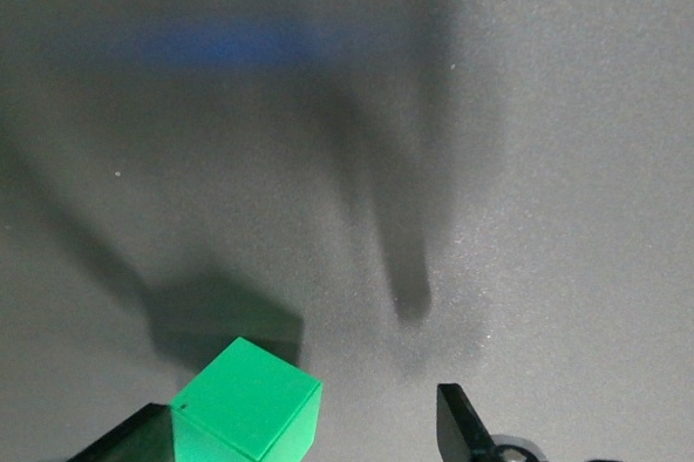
How far is the green cube from me, looking through this camera?
Options: 29 centimetres | 6 centimetres | 14 centimetres
14 centimetres
Camera frame question: should the TCP go up or down to point at the green cube?
Options: down | up
up
